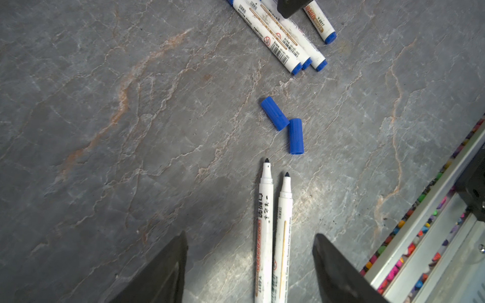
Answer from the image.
Would a sideways shift to the camera's left take the gripper toward or away from the glossy blue cap at (332,36)?
away from

If I flick the glossy blue cap at (332,36) sideways toward whichever left-or-right border of the image is farthest, does it go right or left?
left

